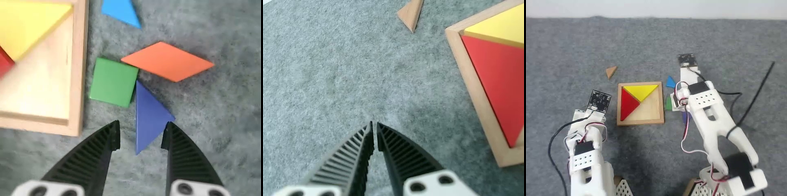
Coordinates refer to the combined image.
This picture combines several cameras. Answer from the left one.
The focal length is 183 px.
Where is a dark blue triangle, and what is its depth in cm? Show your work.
Location: (149, 111)
Edge pixels: (135, 117), (173, 117)
Span in the image = 173 − 135 = 38 px
Real span ≈ 3.3 cm
Depth = focal length × real span / span in the image = 183 × 3.3 / 38 = 15.9 cm
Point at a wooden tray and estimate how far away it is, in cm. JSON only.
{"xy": [80, 61], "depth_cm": 15.3}
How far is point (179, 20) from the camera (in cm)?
15.1
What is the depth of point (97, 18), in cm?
15.6
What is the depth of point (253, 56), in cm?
15.3
